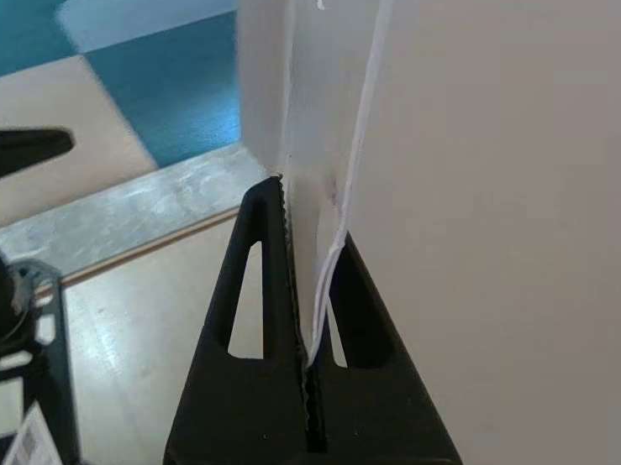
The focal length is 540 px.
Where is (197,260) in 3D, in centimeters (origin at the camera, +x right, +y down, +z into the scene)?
(-27.6, 6.7, 128.8)

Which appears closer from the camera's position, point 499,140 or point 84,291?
point 499,140

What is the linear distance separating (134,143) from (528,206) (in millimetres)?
1377

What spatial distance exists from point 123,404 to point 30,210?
65.1 cm

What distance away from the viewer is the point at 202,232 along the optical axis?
4.438 feet

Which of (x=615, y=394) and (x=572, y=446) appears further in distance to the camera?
(x=572, y=446)

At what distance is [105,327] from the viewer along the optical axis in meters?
1.147

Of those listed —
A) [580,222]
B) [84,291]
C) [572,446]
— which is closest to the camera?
[580,222]

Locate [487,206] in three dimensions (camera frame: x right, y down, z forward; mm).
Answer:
(144, -22, 476)

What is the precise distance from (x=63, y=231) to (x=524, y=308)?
116.3 centimetres

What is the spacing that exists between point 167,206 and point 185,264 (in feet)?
0.676

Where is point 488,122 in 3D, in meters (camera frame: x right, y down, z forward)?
(0.138, -0.087, 0.452)

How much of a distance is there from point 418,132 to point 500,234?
0.495 ft

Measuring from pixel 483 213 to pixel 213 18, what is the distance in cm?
195.9

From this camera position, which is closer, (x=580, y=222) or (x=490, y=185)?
(x=580, y=222)

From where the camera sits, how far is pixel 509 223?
1.483 ft

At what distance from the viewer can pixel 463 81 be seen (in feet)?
1.556

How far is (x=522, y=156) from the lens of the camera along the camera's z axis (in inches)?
16.61

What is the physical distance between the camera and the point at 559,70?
0.366 meters

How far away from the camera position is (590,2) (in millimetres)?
332

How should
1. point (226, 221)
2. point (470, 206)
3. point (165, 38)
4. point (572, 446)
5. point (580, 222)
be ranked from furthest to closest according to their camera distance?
point (165, 38) → point (226, 221) → point (470, 206) → point (572, 446) → point (580, 222)

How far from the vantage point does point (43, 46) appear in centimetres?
199.5

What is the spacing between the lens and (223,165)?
153.0 cm
